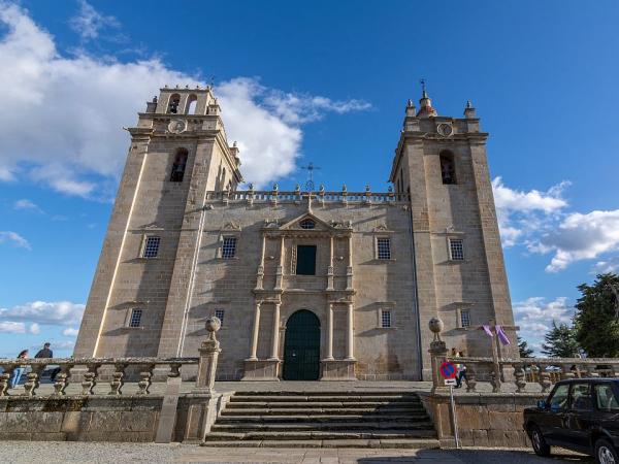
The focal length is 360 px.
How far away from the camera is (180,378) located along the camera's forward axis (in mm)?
10570

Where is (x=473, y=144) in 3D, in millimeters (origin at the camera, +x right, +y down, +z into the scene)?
(12008, -6402, 26125)

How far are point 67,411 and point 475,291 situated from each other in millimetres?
20632

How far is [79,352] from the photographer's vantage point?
65.9ft

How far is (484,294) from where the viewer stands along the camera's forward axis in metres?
21.6

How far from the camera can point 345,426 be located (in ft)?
34.2

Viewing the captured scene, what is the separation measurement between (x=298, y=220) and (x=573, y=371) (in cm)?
1604

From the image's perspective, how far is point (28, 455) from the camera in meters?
8.41

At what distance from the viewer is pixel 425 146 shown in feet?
86.4

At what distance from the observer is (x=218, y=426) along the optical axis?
1045cm

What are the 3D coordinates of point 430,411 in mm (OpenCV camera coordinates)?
(3682, 5468, 10805)

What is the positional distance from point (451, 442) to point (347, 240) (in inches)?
566

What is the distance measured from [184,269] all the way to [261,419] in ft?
43.8

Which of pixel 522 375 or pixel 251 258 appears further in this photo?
pixel 251 258

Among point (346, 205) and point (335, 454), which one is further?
point (346, 205)

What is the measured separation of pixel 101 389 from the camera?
47.9 feet

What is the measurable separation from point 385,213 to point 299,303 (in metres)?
8.41

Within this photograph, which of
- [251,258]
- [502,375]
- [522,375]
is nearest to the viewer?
[522,375]

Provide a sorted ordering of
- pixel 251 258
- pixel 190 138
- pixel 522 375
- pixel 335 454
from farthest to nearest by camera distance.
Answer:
1. pixel 190 138
2. pixel 251 258
3. pixel 522 375
4. pixel 335 454

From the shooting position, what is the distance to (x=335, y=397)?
1212 centimetres

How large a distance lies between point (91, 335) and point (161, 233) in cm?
717

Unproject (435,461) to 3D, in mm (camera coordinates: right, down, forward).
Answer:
(2909, 5283, 8188)

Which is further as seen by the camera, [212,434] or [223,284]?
[223,284]
